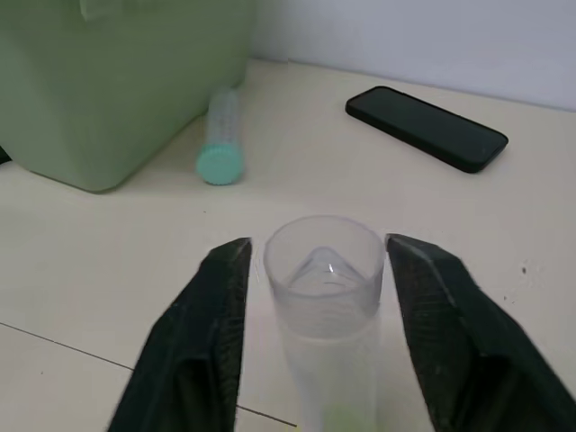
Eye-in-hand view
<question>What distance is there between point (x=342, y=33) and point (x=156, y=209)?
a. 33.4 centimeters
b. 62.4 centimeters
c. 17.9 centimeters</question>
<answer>a.</answer>
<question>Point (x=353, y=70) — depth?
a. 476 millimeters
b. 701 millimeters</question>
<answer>a.</answer>
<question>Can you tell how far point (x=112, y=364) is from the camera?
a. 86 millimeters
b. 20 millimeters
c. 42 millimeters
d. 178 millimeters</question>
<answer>d.</answer>
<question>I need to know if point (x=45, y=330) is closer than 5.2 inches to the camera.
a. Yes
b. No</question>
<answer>b.</answer>
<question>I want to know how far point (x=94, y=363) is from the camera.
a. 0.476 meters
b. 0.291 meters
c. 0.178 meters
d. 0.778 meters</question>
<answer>c.</answer>
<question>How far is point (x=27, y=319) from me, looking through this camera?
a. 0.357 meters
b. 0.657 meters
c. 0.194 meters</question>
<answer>c.</answer>
